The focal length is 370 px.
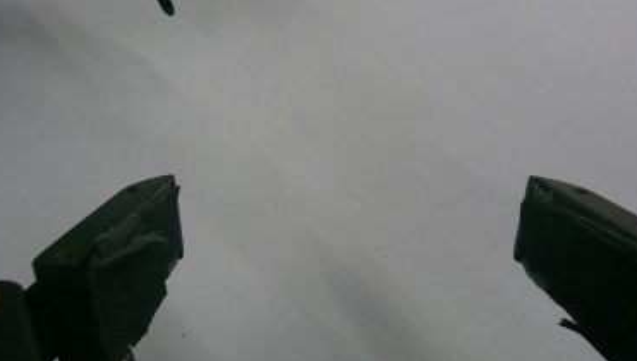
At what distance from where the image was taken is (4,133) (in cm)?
20.1

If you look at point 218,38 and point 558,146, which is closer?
point 558,146

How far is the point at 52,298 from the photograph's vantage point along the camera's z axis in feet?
0.196

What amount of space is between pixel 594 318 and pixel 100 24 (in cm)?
29.4

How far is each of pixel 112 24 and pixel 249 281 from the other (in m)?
0.200

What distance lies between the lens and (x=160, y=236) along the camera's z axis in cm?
8.0

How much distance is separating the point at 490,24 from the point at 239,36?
0.167 m

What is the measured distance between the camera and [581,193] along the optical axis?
0.265ft

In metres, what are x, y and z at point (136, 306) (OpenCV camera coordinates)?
(-0.035, 0.024, 0.071)

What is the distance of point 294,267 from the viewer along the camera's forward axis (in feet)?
0.551

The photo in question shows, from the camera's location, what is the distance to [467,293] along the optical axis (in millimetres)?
163

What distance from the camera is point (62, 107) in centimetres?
21.0

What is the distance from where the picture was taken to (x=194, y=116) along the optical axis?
0.685ft

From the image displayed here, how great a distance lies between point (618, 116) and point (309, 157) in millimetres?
177

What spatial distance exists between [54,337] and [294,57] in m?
0.201

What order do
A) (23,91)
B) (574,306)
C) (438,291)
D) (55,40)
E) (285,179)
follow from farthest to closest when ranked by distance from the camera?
(55,40)
(23,91)
(285,179)
(438,291)
(574,306)

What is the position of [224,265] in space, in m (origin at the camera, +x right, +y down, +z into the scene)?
(-0.043, 0.038, 0.168)

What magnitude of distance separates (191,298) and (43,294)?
0.107m

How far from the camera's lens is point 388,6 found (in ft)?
0.843

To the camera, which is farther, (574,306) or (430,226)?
(430,226)

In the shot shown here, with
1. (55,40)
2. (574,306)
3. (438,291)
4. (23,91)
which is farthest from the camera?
(55,40)

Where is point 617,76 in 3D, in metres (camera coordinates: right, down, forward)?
(0.181, -0.063, 0.227)
